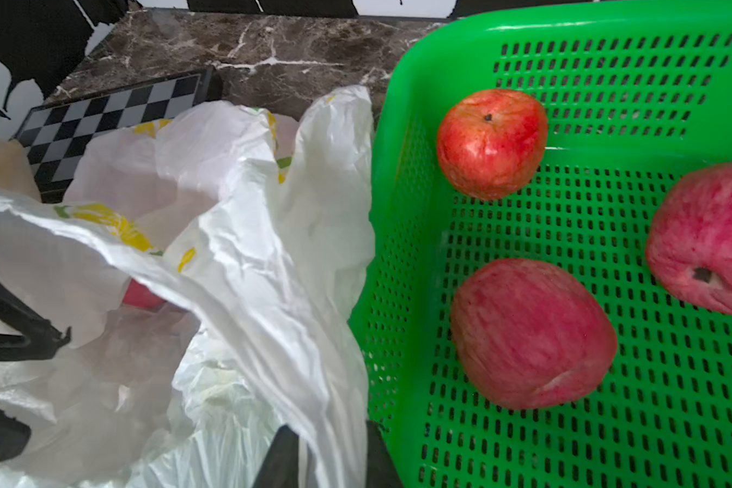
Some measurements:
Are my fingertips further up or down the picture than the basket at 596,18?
down

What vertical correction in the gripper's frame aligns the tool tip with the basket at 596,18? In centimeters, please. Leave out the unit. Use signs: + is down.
-9.7

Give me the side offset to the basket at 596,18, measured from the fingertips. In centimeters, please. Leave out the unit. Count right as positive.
17.1

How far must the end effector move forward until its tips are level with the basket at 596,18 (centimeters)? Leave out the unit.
20.8

